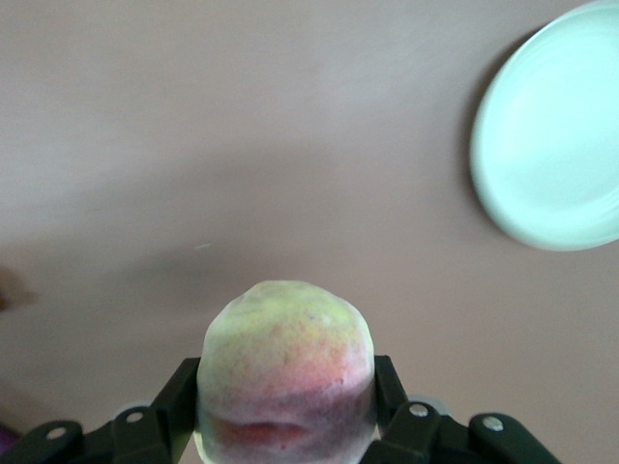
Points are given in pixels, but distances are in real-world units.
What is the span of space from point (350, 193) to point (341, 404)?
28.5 cm

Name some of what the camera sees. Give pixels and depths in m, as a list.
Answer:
- fruit [285, 371]: 0.124 m
- green plate [556, 135]: 0.372 m

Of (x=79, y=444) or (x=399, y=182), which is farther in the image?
(x=399, y=182)

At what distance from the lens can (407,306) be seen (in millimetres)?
430

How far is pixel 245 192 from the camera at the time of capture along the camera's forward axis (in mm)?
388

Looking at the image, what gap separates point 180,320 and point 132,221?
12.3 cm

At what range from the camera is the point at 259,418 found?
0.400ft

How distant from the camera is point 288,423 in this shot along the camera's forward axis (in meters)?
0.122

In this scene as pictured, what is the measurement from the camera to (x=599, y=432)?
0.487m

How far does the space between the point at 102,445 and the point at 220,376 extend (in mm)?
38

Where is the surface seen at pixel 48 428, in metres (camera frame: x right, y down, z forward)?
(-0.071, 0.053, 0.101)

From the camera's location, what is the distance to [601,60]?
1.158 feet

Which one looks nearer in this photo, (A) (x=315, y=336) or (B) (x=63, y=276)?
(A) (x=315, y=336)

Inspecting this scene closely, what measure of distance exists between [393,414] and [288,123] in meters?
0.307

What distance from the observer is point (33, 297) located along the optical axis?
0.415 meters

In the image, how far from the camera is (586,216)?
1.297 feet

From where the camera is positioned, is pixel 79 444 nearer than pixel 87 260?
Yes

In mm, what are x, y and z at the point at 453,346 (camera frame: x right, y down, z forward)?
(169, 135, 446)
